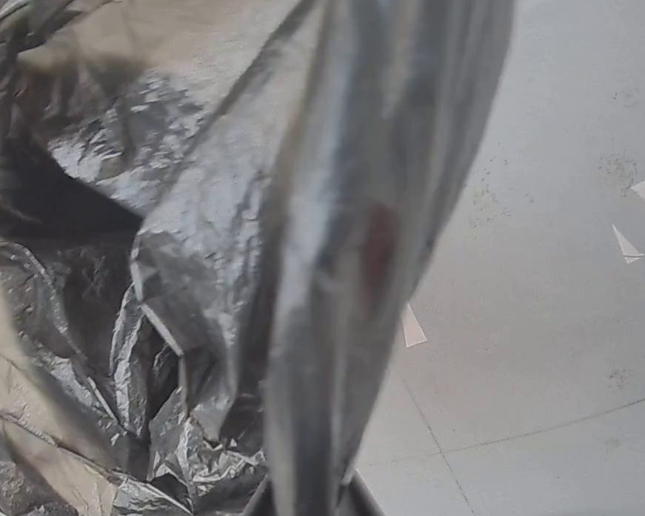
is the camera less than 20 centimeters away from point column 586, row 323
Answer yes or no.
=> no
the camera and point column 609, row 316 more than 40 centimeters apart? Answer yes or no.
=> no
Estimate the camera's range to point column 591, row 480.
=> 31.3 centimeters
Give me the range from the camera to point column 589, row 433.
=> 30.5 centimeters
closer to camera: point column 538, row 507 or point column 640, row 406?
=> point column 640, row 406
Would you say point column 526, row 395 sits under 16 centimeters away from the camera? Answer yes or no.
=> no
